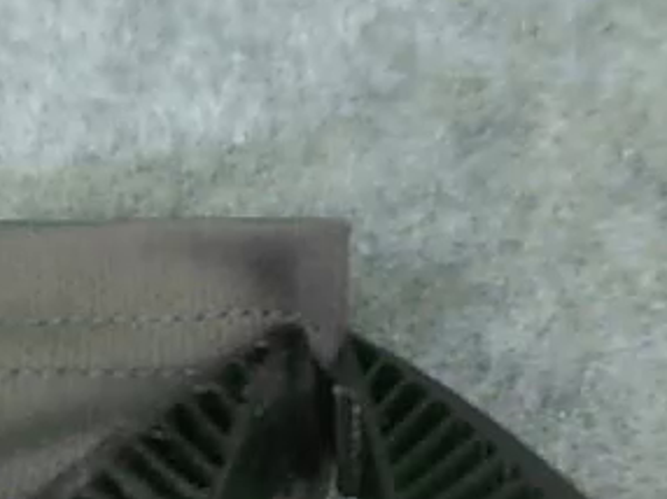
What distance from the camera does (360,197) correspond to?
0.461 feet

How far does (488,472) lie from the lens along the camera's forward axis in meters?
0.105

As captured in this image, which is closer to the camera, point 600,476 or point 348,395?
point 348,395

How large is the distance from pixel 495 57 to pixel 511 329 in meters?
0.037

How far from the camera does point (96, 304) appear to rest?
13.6 cm

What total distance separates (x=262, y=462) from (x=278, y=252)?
1.18 inches

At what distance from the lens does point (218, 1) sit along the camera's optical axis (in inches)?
5.35

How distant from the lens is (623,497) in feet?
0.488

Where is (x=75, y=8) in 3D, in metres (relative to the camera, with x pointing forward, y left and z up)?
(0.135, 0.033, 0.031)

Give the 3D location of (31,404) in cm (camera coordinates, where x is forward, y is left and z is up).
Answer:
(13.7, 3.8, -2.0)

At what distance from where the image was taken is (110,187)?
13.8cm

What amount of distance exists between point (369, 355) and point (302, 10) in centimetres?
4.5

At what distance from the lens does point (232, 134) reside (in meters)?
0.138

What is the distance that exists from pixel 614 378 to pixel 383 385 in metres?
0.040

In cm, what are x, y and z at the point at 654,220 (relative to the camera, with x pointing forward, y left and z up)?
(14.3, -4.4, 0.4)

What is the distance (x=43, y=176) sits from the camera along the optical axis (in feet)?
0.452

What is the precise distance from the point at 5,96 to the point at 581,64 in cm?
7.5

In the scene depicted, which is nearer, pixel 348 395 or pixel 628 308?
pixel 348 395

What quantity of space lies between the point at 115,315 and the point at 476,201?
0.049m

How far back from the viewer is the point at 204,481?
10.6cm
